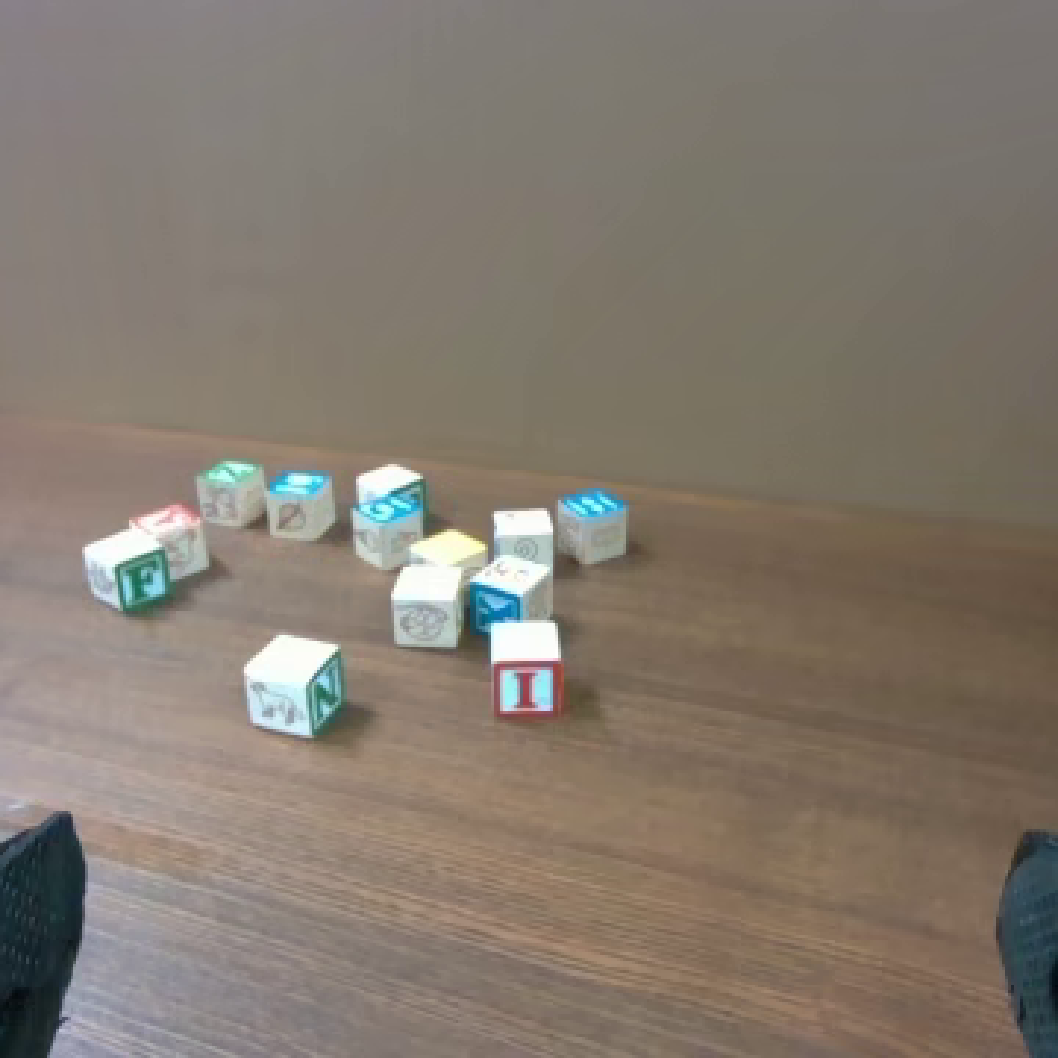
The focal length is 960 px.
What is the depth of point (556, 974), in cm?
29.7
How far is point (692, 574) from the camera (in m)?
0.530
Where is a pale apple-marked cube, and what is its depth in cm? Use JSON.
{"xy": [430, 592], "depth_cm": 45.6}
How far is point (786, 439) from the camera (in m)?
0.605
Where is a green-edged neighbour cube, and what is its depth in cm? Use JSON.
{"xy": [124, 559], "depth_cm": 48.8}
